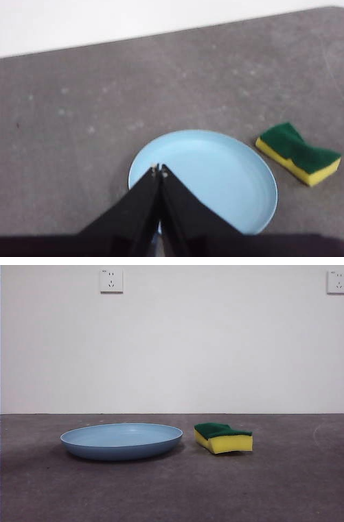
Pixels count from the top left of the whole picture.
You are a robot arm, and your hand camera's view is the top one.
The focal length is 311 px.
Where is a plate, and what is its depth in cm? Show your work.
Location: (208, 177)
Endpoints: (143, 148), (277, 200)
Size in the image = √((277 - 143)² + (200 - 148)²) = 144 px
Actual size ≈ 20.0 cm
Depth = focal length × actual size / size in the image = 311 × 20.0 / 144 = 43.2 cm
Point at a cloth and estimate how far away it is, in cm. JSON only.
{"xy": [298, 153], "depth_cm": 46.7}
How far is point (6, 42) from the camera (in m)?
0.733
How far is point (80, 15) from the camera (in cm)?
76.3
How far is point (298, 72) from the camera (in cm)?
72.0
